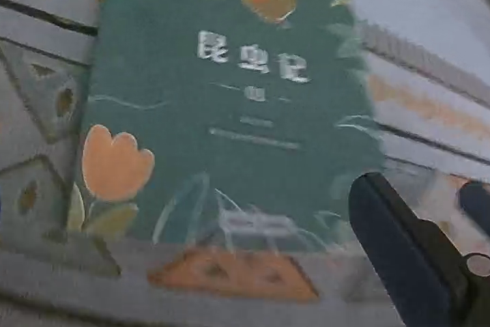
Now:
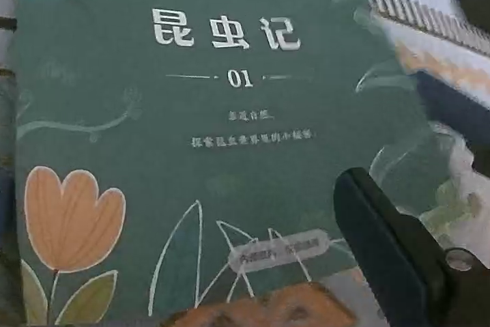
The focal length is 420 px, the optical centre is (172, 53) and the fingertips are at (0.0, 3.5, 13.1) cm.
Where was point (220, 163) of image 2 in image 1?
[227, 150]
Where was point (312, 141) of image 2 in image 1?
[299, 151]
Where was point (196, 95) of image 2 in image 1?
[220, 99]
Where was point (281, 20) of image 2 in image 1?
[297, 58]
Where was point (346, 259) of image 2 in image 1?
[311, 245]
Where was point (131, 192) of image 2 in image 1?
[159, 155]
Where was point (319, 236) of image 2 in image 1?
[287, 221]
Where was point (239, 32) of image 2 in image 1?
[263, 59]
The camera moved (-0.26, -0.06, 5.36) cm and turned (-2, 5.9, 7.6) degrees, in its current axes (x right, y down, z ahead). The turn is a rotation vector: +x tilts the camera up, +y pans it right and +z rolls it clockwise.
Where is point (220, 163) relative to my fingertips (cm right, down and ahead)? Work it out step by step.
Match in image 1: (227, 150)
Lens distortion: small
Corrected for the turn = (227, 150) rotated by (2, -5.9, -7.6) degrees = (194, 129)
Shift in y = 129 - 163 = -34 px
Pixels from centre = 129 - 53 = 76 px
Depth = (focal length * move down - pixels from centre * move ahead) / shift = (420 * (-0.06) - 76 * 5.36) / (-34) = (-25.2 - 407.36) / (-34) = -432.56 / (-34) = 12.7 cm
Right of the camera = (x - centre x) * depth / focal length = (220 - 172) * 12.7 / 420 = 1.5 cm
Down from the camera = (y - centre y) * depth / focal length = (163 - 53) * 12.7 / 420 = 3.3 cm
Offset = (right, down, depth) - fingertips = (1.5, 3.3, 12.7) - (0.0, 3.5, 13.1) = (1.5, -0.2, -0.4) cm
Is that point where the fingertips would close? yes
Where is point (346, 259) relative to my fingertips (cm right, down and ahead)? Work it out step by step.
Match in image 1: (311, 245)
Lens distortion: too large to triangulate
Estimated depth ≈ 12.8 cm
Right of the camera ≈ 6.2 cm
Down from the camera ≈ 7.3 cm
Offset = (right, down, depth) - fingertips = (6.2, 7.3, 12.8) - (0.0, 3.5, 13.1) = (6.2, 3.8, -0.3) cm
Is that point where the fingertips would close? no
